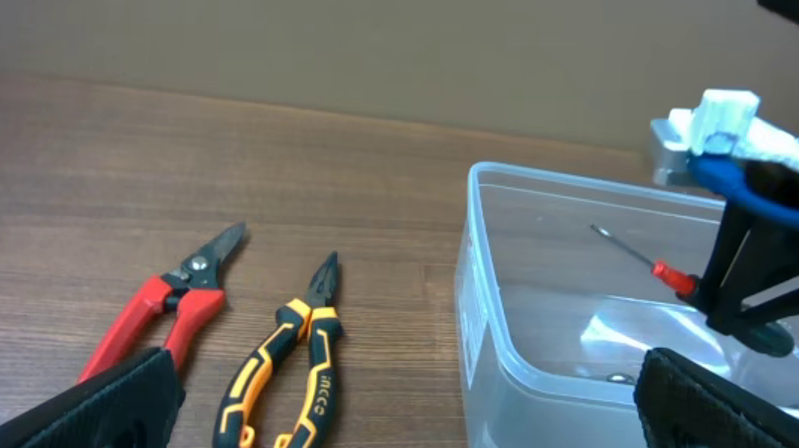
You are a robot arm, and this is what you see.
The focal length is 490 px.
Q: How far must the fingertips go to be at the screwdriver @ (682, 282)?
A: 22.5 centimetres
